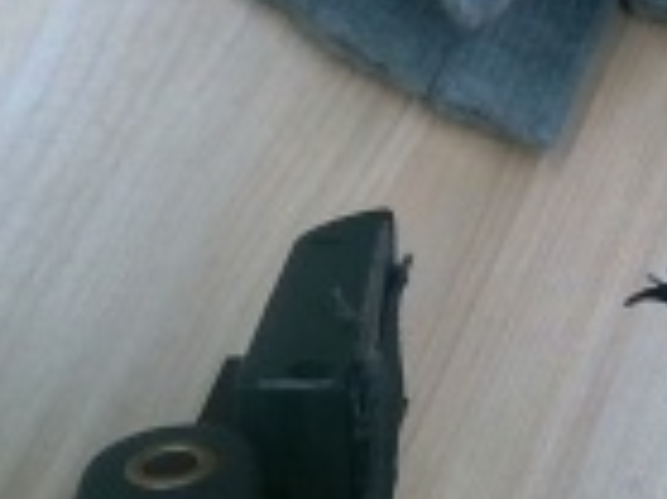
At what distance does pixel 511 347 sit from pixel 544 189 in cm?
3.0

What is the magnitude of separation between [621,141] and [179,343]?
8.7 centimetres

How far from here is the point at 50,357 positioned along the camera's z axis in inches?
6.90

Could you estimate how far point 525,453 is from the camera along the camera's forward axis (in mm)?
170

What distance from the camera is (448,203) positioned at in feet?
0.60

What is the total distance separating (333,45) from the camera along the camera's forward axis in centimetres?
19.1

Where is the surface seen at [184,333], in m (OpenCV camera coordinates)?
(-0.024, 0.014, 0.177)

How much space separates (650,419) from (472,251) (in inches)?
1.67

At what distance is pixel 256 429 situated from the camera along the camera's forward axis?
0.08 metres

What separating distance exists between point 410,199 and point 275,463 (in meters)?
0.11

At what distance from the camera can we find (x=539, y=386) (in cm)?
17.4

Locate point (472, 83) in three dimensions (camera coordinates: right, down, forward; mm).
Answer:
(25, -29, 184)

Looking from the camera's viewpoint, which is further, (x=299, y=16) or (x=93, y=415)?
(x=299, y=16)

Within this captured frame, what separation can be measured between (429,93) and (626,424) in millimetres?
67

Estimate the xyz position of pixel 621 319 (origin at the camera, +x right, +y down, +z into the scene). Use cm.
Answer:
(5.1, 1.2, 17.7)

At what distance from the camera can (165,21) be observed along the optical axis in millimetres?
195

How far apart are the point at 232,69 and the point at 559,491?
94 millimetres

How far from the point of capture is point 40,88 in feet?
0.63

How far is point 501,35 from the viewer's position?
0.612 feet
